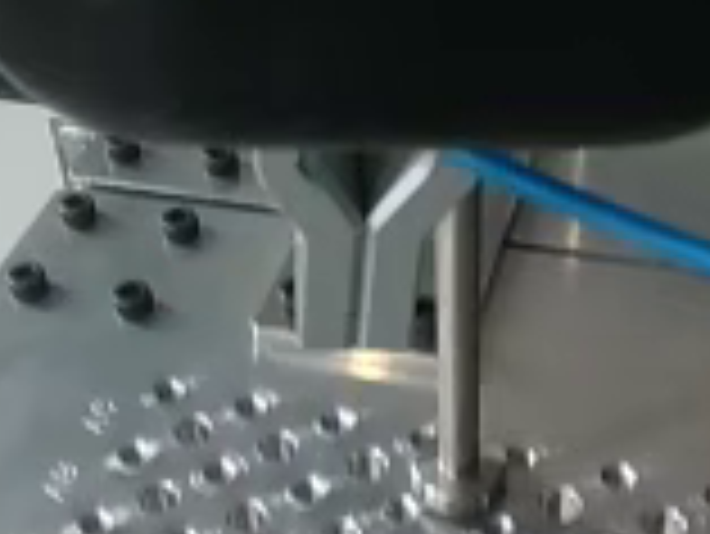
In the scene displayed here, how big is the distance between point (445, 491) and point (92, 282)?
0.113 metres

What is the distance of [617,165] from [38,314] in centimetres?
15.5

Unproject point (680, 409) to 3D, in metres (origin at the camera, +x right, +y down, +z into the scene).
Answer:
(0.069, 0.030, 0.300)

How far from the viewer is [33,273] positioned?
1.122 ft

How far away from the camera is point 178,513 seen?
0.285m

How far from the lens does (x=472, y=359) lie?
26.1cm

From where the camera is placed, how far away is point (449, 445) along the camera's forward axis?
274 mm

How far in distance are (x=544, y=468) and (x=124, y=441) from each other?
91mm

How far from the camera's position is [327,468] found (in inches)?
11.51

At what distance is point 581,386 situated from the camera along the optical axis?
1.005 feet

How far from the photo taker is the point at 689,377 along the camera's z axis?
30.7 centimetres

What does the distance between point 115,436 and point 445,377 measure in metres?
0.082

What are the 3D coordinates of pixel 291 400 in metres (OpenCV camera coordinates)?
(-0.014, 0.030, 0.308)

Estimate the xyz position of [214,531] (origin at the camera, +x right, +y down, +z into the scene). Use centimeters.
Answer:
(-2.9, 5.4, 28.0)

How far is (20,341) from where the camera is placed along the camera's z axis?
0.328 m

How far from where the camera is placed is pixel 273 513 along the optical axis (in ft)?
0.932
